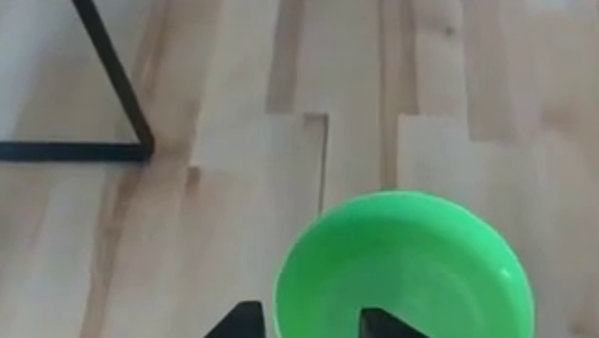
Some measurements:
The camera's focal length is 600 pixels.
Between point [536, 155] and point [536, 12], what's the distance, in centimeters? 11.9 cm
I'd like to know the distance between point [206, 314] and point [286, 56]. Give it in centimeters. 19.3 cm
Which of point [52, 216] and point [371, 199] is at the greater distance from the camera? point [52, 216]
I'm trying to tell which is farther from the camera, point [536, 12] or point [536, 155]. point [536, 12]
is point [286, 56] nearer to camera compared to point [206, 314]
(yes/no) no
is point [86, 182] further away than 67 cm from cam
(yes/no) no
